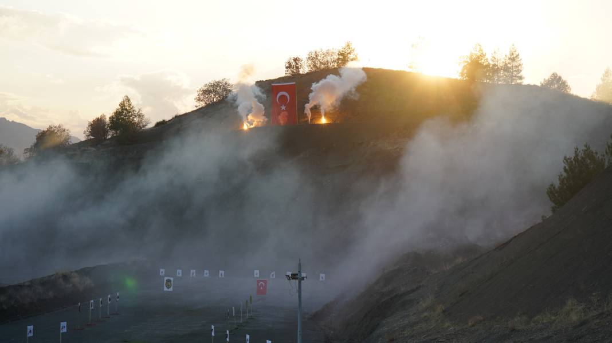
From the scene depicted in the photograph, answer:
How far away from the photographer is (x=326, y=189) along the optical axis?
7500cm

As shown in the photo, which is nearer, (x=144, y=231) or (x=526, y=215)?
(x=526, y=215)

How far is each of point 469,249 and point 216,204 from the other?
44.1 metres

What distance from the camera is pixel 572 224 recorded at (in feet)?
74.5

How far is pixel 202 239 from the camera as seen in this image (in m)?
73.8

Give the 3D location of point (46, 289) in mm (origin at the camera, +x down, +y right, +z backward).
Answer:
(10306, -22639, -46219)

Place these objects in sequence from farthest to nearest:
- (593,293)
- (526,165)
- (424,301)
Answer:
(526,165), (424,301), (593,293)

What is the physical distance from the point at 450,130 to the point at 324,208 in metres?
21.5

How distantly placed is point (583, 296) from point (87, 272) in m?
48.3

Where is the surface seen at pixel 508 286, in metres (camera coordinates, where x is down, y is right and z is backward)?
(4.71, 8.32, -21.75)

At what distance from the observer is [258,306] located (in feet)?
151

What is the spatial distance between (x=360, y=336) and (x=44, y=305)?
28.9 meters

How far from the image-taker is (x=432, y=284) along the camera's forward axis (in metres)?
31.7

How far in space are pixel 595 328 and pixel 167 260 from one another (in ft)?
206

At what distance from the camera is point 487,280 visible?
24578mm

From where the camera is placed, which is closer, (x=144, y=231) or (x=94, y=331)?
(x=94, y=331)

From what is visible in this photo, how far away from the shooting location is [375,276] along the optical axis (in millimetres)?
48594

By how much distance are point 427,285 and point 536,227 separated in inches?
302

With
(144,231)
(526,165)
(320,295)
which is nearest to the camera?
(320,295)

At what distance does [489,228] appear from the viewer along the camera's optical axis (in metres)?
55.9

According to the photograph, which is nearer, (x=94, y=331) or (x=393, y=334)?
(x=393, y=334)

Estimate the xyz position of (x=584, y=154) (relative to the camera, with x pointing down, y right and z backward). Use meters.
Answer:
(-1.08, 18.05, -34.34)

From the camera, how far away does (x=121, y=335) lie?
34094 millimetres
